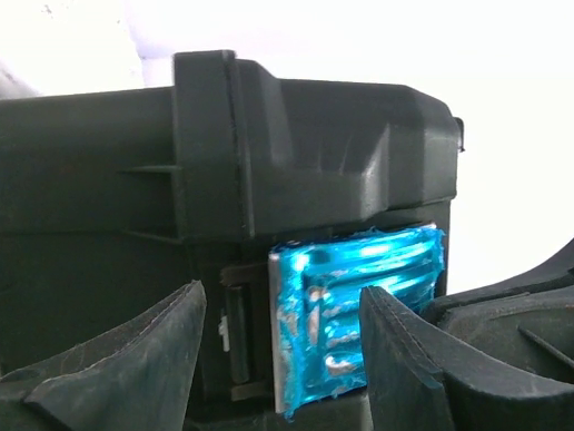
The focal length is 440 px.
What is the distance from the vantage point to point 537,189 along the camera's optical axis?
0.725m

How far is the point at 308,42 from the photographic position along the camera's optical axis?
0.695 meters

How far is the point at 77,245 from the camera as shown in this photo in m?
0.170

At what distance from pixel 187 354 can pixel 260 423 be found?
62 millimetres

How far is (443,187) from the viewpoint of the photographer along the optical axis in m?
0.189

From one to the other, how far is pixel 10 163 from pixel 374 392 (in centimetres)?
14.8

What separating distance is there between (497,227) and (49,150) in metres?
0.724

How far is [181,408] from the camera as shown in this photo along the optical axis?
0.390 feet

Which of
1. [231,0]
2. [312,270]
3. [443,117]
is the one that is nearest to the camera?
[312,270]

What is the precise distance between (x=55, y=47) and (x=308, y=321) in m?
0.269

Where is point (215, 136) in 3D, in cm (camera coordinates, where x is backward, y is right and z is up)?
(-14.8, -2.4, 2.6)

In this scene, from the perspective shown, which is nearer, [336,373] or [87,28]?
[336,373]

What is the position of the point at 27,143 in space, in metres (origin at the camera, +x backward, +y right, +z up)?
(-0.160, -0.093, 0.026)

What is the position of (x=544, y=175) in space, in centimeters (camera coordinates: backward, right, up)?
(-72.3, 43.7, 6.8)

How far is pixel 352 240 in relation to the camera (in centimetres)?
17.0

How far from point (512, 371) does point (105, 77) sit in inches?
18.28

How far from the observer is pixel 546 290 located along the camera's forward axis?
186mm

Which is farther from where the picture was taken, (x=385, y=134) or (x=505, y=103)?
(x=505, y=103)

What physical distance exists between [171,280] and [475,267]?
0.677m

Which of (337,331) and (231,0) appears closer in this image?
(337,331)

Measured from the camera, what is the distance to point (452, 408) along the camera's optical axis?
0.058m

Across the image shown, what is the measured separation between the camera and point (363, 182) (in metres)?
0.162

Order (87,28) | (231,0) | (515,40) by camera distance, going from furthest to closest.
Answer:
(515,40)
(231,0)
(87,28)
